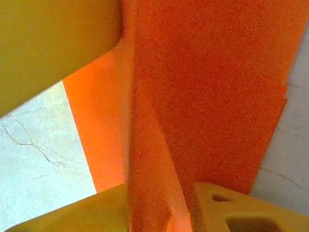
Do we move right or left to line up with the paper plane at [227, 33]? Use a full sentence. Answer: To center on the paper plane at [227, 33], the arm must translate right.
